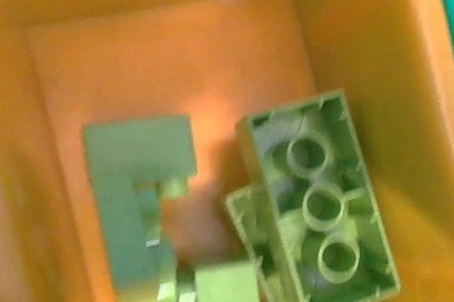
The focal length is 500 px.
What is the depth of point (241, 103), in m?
0.190
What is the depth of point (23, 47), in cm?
16.0
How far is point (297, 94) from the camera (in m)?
0.196
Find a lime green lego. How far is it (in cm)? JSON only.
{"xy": [323, 223], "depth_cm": 14.8}
